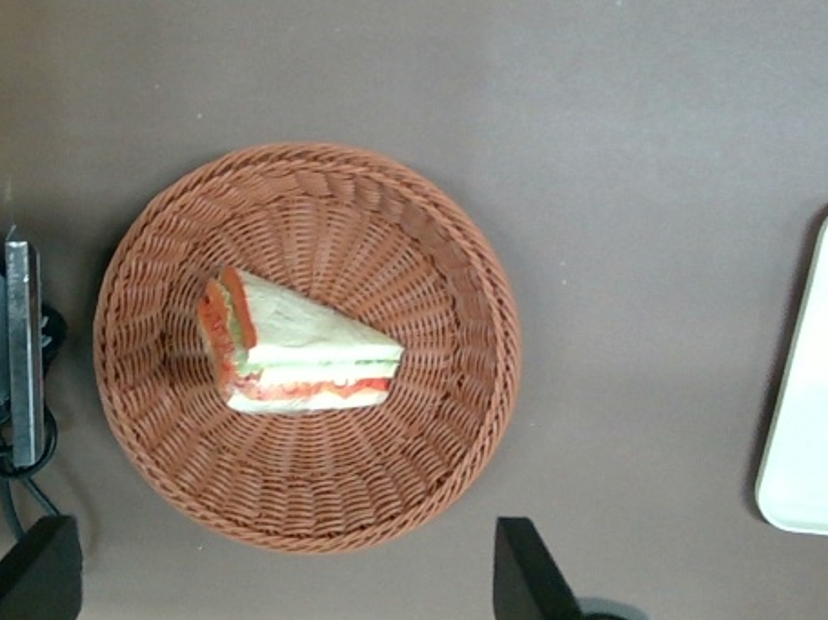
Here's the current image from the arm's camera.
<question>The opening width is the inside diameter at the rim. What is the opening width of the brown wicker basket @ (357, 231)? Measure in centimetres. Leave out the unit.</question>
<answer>27.3</answer>
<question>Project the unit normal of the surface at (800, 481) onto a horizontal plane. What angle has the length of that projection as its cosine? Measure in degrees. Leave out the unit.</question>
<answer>90</answer>
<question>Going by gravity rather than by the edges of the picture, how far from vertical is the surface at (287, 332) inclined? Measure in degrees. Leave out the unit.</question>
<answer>12</answer>
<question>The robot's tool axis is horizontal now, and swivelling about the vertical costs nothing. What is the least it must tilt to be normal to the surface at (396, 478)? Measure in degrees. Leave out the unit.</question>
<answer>35</answer>
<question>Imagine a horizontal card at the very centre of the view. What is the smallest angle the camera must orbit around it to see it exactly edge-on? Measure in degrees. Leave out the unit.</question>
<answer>76</answer>
